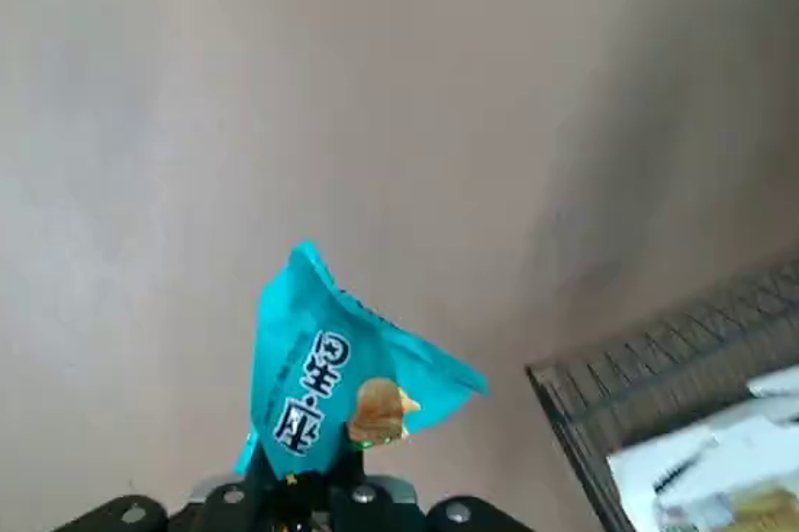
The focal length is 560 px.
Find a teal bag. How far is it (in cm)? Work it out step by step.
Location: (322, 342)
Edges: (274, 471), (389, 321)
Apparent span = sqrt((389 - 274)**2 + (471 - 321)**2) = 189 px
Actual span ~ 4.1 cm
Distance = focal length * actual span / apparent span = 560 * 4.1 / 189 = 12.1 cm
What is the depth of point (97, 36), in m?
0.340
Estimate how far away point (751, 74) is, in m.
0.306
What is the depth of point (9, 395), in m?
0.414
